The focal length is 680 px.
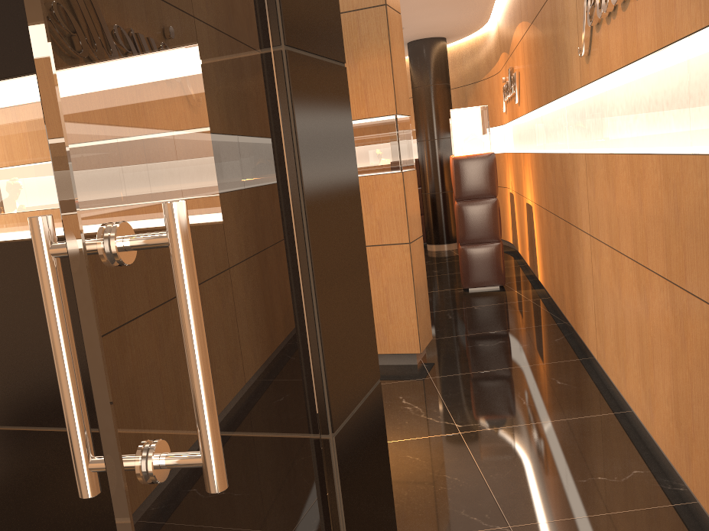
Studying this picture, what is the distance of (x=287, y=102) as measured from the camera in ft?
4.79

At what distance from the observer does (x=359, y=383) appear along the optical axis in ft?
5.79

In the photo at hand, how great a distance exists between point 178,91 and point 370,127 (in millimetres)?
4036

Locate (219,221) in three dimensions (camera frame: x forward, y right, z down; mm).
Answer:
(1020, -204, -66)

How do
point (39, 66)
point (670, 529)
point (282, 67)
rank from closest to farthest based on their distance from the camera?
1. point (39, 66)
2. point (282, 67)
3. point (670, 529)

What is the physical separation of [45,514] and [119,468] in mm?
1461

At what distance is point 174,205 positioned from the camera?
27.0 inches

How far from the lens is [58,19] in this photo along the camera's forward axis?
0.63m

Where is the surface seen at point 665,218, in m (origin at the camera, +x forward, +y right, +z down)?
(2.75, 1.26, -0.19)

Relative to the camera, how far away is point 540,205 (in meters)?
6.58

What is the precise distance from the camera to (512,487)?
123 inches

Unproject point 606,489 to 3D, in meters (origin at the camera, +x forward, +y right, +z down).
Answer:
(3.01, 1.12, 0.99)

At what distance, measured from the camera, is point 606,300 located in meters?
3.98

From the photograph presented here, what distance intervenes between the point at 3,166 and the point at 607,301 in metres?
3.29

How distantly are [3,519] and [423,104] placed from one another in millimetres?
9466

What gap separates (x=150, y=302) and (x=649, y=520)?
8.59 feet

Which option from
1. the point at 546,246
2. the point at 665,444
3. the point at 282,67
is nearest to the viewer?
the point at 282,67

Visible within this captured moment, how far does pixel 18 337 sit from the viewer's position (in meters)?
1.82

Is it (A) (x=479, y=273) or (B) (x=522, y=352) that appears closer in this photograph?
(B) (x=522, y=352)

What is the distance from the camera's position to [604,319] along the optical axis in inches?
161

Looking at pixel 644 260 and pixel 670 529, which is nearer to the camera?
pixel 670 529

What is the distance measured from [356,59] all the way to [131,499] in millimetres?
4450

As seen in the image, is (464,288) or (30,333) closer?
(30,333)
